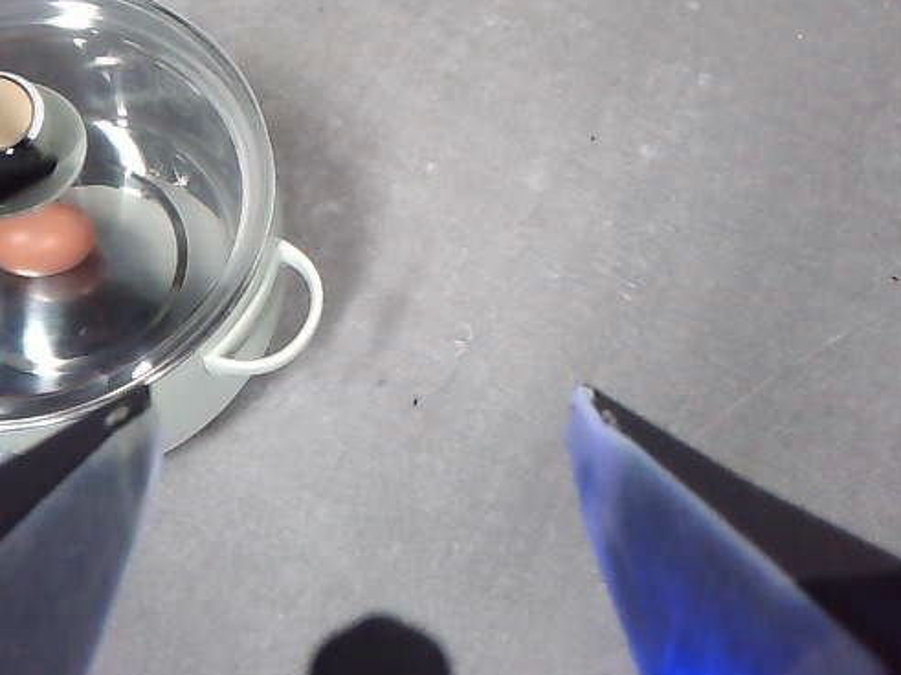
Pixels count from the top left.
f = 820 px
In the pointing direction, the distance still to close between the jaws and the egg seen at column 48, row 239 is 29.2 cm.
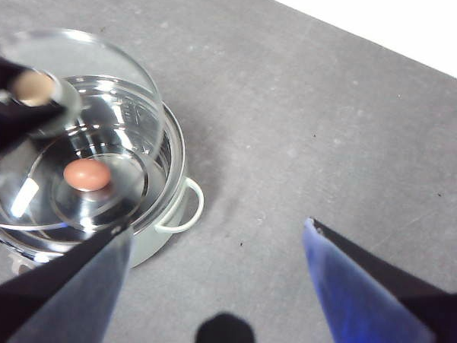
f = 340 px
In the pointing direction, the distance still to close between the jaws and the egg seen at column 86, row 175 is 28.6 cm.
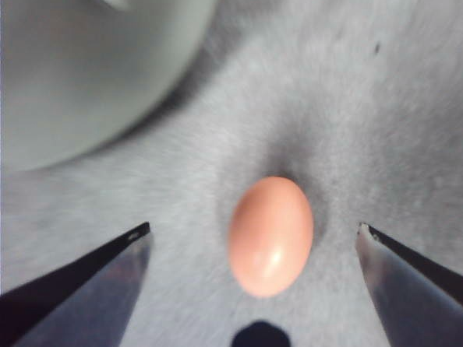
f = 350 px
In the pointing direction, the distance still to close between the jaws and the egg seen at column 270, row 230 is 2.3 cm.
